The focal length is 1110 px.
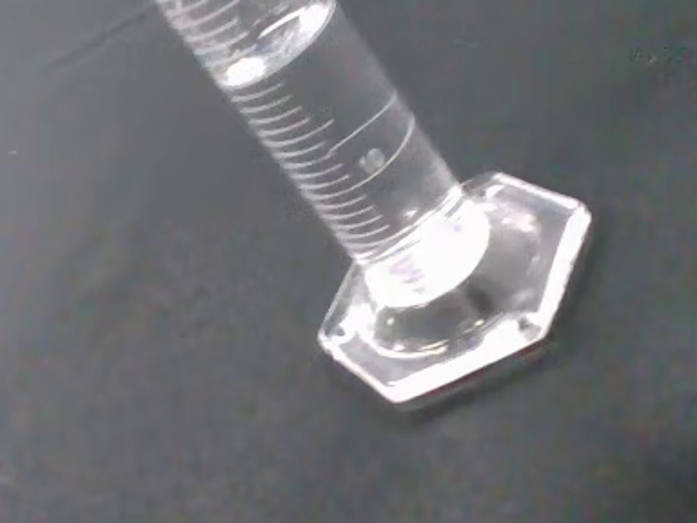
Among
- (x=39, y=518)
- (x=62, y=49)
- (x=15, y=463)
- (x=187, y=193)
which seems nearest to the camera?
(x=39, y=518)

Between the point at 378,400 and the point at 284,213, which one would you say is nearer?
the point at 378,400

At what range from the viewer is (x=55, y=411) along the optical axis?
301 millimetres

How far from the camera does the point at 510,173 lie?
0.868 ft

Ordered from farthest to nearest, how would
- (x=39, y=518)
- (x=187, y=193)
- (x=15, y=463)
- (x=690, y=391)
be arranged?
1. (x=187, y=193)
2. (x=15, y=463)
3. (x=39, y=518)
4. (x=690, y=391)

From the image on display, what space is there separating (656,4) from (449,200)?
9.6cm

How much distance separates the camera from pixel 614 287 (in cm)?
22.0

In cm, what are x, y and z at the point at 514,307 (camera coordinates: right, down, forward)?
(3.3, 0.9, 22.1)

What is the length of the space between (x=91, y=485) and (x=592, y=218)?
134mm

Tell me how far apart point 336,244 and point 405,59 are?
0.077 metres

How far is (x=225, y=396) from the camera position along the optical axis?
26.3 cm

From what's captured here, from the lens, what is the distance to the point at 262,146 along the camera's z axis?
344 millimetres

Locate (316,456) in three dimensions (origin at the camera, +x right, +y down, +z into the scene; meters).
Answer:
(-0.007, 0.041, 0.231)

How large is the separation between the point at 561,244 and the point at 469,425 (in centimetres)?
4.3

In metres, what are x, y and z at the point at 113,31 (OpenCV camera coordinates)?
(-0.107, -0.104, 0.505)

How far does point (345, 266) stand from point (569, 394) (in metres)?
0.083

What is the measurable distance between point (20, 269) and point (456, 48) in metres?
0.168

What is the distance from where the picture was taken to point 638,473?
0.610ft

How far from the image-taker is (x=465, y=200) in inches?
8.96

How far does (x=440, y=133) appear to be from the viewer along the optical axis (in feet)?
0.963

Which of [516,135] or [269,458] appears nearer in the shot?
[269,458]

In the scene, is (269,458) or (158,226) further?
(158,226)

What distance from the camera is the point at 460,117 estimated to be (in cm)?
29.4
